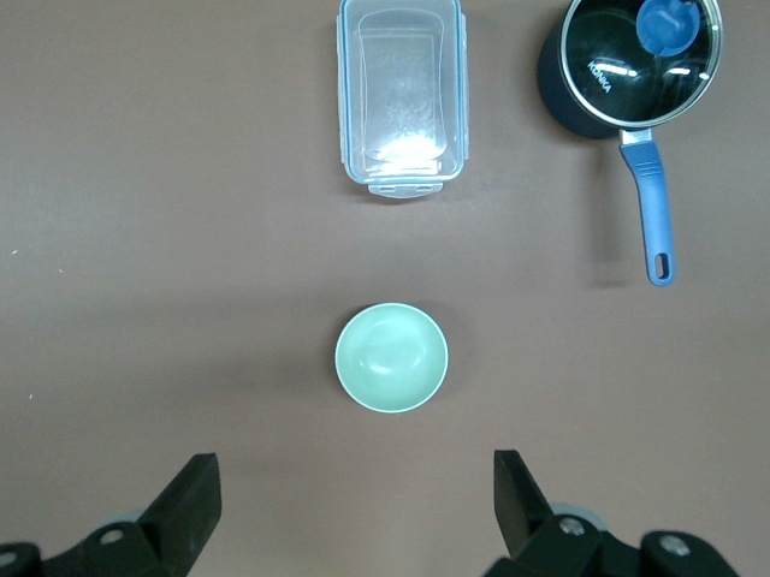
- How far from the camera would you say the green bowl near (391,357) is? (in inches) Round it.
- 23 inches.
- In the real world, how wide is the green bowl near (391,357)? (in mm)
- 136 millimetres.
